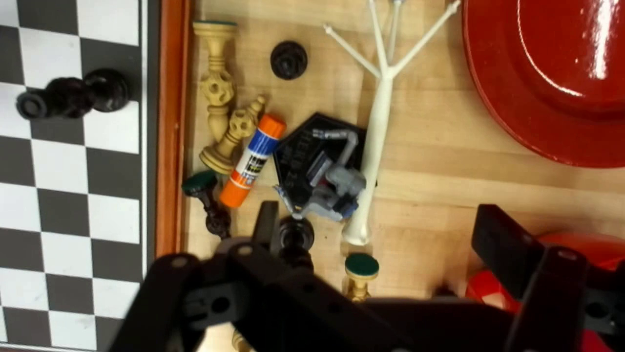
Hey, which is nearer the camera, the spot seen at <537, 107> or pixel <73, 82>?

Pixel <73, 82>, it seems.

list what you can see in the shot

A checkered board, black and tan chess pieces, a glue stick, a grey figurine on a black base, a white branching stick, and red dishes or containers on a wooden table.

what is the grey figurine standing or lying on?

a black hexagonal base

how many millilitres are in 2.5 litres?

2.5 litres is 2500 millilitres.

When you look at this picture and think about how far things are from the camera, which would you say is nearer, pixel <335, 253> or the white pronged stick seen at <376, 142>?

I'd say the white pronged stick seen at <376, 142>.

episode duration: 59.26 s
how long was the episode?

59.26 s

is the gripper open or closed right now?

The gripper is open, with its two black fingers spread well apart.

What's the depth of the glue stick seen at <252, 161> in this frame?

I'd say 27.6 centimetres.

For this image, is the camera closer to pixel <370, 285> or not, when compared with pixel <359, 43>? Return a boolean.

false

